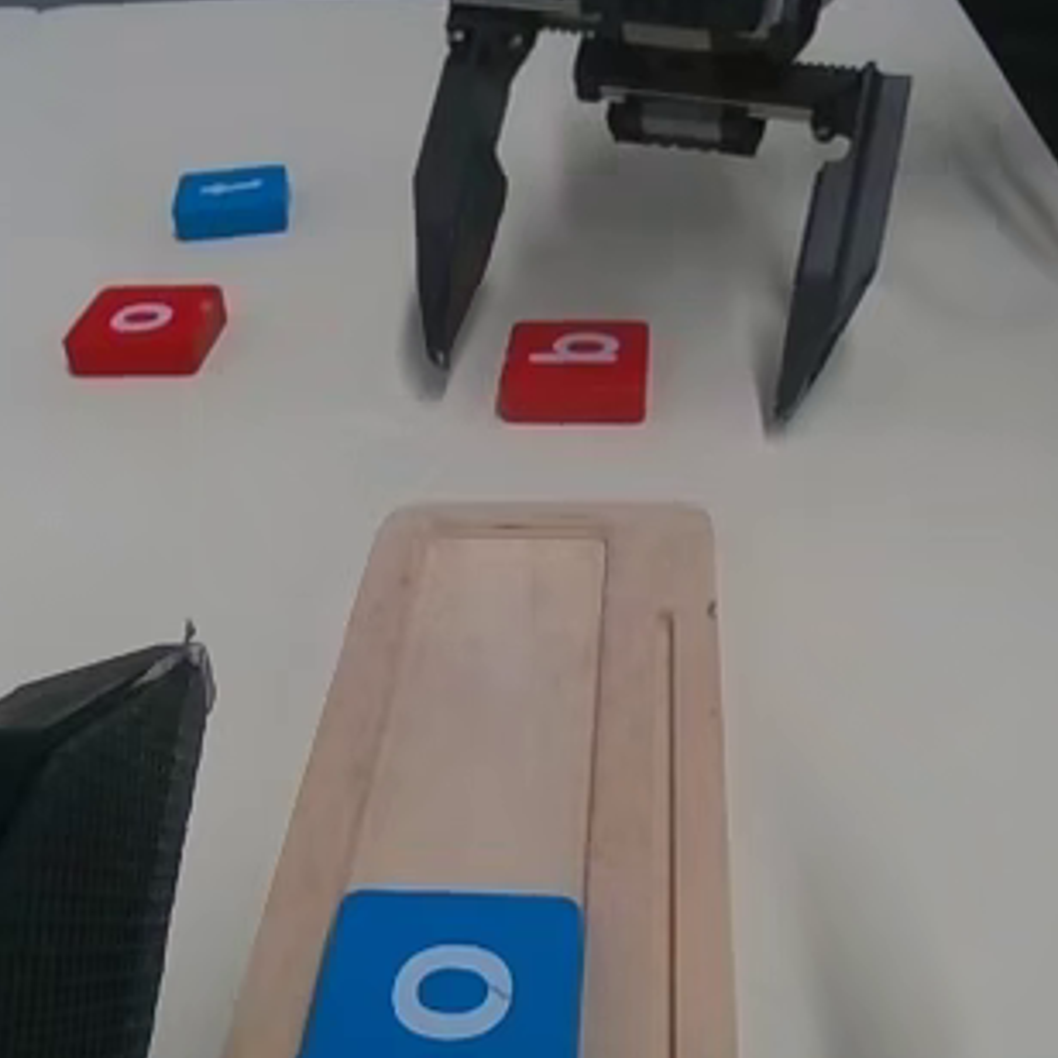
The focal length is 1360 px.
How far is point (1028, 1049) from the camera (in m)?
0.162
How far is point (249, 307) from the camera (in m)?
0.334
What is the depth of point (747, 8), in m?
0.265
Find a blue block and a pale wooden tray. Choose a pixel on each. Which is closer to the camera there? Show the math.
Blue block: at (444, 1008), depth ≈ 15.2 cm
Pale wooden tray: at (520, 729), depth ≈ 19.8 cm
Comparison: 15.2 < 19.8
Closer to the camera: blue block
